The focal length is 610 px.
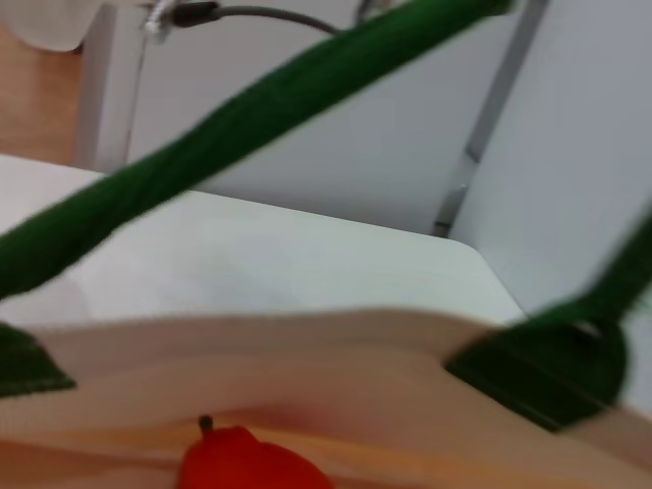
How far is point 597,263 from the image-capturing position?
1.818ft

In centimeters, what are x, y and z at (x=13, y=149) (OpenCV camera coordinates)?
(-108.1, -32.8, 211.2)

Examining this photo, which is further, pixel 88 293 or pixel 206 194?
pixel 206 194

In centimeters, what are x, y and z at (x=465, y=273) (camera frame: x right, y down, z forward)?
(14.5, 3.0, 67.6)

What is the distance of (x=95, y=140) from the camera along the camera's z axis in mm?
680

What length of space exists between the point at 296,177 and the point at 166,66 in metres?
0.185

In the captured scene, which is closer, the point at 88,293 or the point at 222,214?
the point at 88,293

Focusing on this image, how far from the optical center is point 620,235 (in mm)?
533

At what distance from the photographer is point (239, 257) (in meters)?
0.572

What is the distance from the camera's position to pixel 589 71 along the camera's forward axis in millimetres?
605

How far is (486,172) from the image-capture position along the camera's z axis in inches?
29.86

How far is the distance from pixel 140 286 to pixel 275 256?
0.144m

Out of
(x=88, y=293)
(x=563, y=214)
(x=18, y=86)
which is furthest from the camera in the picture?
(x=18, y=86)

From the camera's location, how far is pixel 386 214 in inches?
30.40

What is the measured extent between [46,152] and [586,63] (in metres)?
1.984

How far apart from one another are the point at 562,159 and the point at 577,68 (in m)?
0.092

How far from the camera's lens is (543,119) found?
2.181 ft

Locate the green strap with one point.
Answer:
(256, 113)
